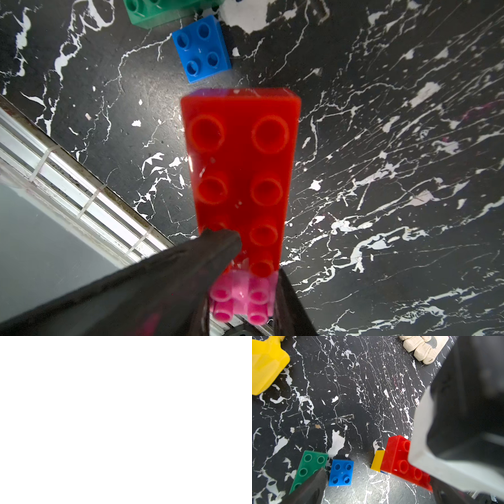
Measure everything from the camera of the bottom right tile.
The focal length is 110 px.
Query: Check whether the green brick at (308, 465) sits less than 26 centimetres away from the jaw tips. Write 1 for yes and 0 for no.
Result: 1
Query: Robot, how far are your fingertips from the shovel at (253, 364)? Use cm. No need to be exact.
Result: around 22 centimetres
